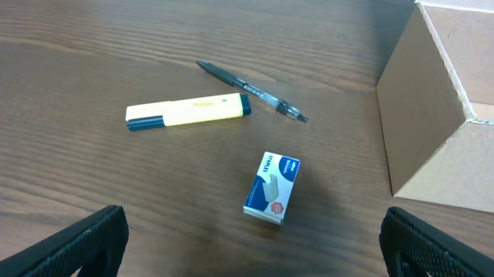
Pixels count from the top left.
1. Set the gripper width for the highlighter at (163,114): how wide is it?
about 23 millimeters
2. Guess how far the pen at (285,109) is from the lens.
about 277 millimeters
3. Let me know the depth of the highlighter at (163,114).
about 258 millimeters
4. Quick check: how far is the pen at (285,109) from the highlighter at (163,114)?
about 117 millimeters
